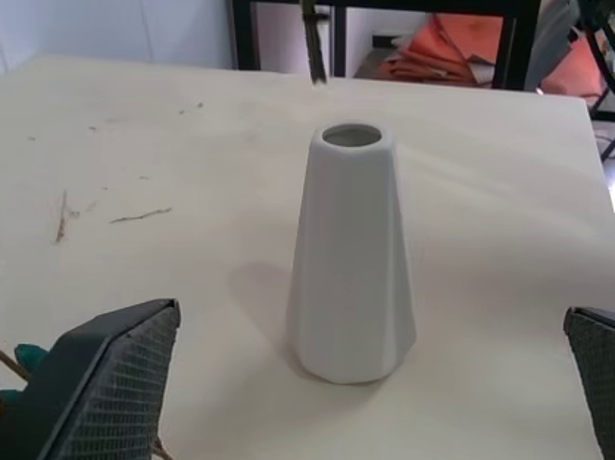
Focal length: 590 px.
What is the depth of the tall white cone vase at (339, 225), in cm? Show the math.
Physical size: about 13.8 cm
Endpoints: (329, 127), (357, 383)
Apparent size = sqrt((357 - 329)^2 + (383 - 127)^2) = 258 px
Distance from the camera = focal length * physical size / apparent size = 590 * 13.8 / 258 = 31.6 cm
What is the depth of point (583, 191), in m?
0.515
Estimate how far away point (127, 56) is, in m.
0.981
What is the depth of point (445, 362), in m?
0.345
